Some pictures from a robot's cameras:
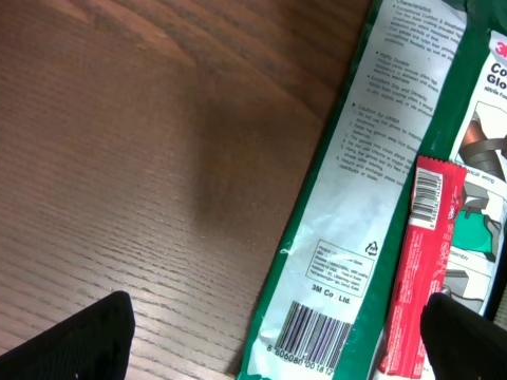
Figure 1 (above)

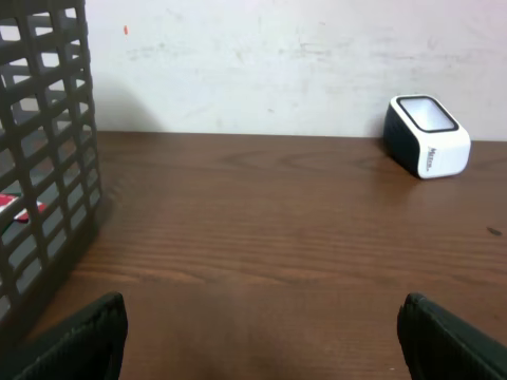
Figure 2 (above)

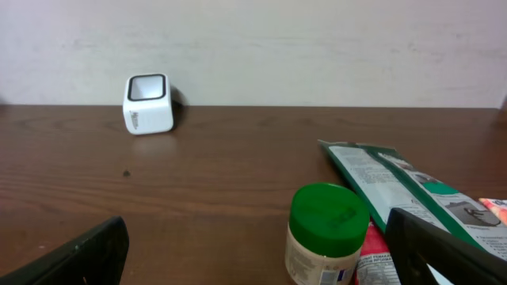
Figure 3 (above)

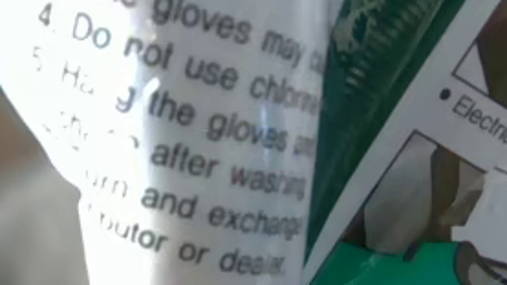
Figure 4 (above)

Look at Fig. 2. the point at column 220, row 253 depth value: 35.3cm.
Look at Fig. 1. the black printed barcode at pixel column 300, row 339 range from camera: 18.9cm.
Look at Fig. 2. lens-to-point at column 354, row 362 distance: 25.4cm.
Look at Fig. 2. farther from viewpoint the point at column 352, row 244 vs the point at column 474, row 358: The point at column 352, row 244.
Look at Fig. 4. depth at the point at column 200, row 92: 6.3cm.
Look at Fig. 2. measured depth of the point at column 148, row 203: 42.8cm.
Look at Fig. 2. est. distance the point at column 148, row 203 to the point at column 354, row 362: 29.2cm.
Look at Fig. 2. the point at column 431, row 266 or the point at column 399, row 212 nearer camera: The point at column 431, row 266.
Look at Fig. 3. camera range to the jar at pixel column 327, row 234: 19.6cm.
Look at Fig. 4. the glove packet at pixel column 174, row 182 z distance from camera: 6.5cm.
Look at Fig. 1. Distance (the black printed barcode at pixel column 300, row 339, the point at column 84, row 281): 12.4cm.
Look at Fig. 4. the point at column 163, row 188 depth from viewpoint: 6.5cm.
